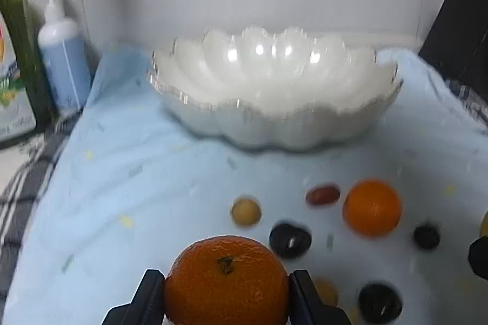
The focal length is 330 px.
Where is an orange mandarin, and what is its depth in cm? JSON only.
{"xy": [227, 294], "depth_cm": 9.7}
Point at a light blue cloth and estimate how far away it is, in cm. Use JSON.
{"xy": [132, 204], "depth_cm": 26.8}
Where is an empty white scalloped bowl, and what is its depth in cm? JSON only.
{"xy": [338, 128], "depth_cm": 27.3}
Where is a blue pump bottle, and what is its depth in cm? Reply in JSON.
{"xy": [62, 59], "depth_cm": 35.6}
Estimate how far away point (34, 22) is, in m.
0.36
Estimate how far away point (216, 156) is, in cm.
31.3
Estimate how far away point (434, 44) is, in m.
0.47
